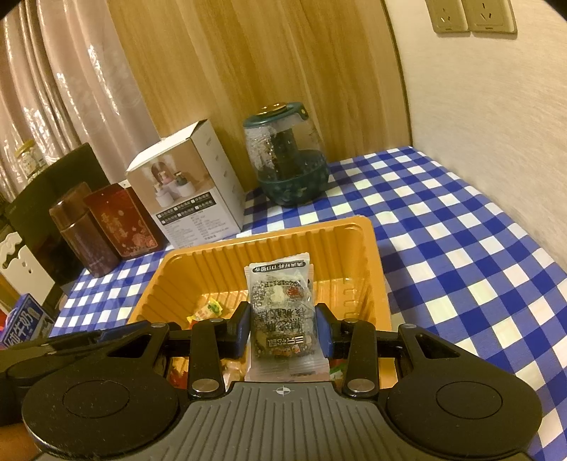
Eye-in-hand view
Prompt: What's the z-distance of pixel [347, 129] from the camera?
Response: It's roughly 49.7cm from the lens.

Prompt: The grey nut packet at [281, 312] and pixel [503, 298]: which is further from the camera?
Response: Pixel [503, 298] is further away.

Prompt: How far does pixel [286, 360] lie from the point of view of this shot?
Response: Pixel [286, 360] sits about 13.0cm away.

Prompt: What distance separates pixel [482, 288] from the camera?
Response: Roughly 22.3cm from the viewpoint.

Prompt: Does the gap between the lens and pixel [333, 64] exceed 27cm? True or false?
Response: true

